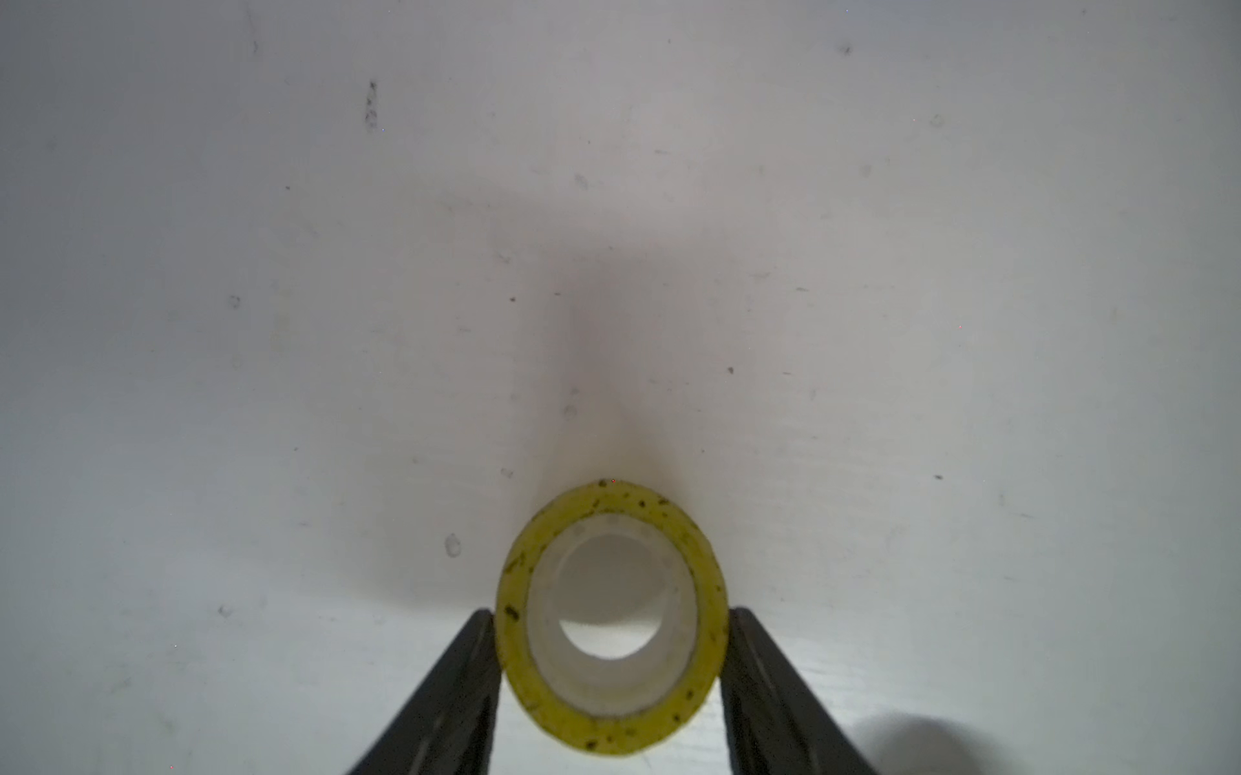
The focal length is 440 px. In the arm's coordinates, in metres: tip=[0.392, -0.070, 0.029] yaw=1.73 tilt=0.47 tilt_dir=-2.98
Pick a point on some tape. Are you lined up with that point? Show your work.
Tape: pixel (609, 706)
Where the gripper would land: (614, 586)
Offset right in the picture ≈ -0.001 m
Offset up in the picture ≈ -0.013 m
Picture right, in the arm's axes = (cos(yaw), sin(yaw)) = (cos(1.73), sin(1.73)) = (-0.159, 0.987)
Picture up, in the arm's axes = (-sin(yaw), cos(yaw)) = (-0.987, -0.159)
Move = offset right × picture right + offset up × picture up = -0.001 × (-0.159, 0.987) + (-0.013) × (-0.987, -0.159) = (0.013, 0.001) m
Target = tip + move = (0.392, -0.070) + (0.013, 0.001) = (0.405, -0.069) m
Distance to move = √(0.013² + 0.001²) = 0.013 m
Lined up (within 0.02 m)? 0.013 < 0.02, so yes
